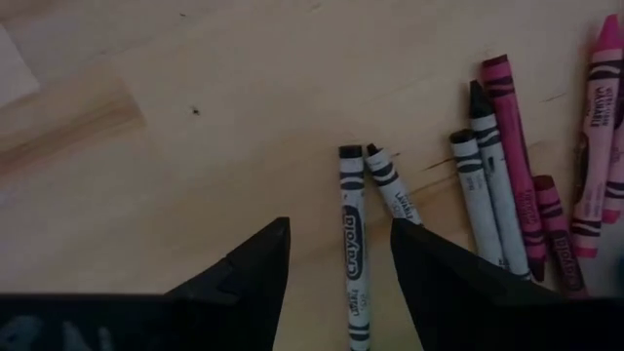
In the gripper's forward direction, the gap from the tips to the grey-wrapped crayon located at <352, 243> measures 6 millimeters.
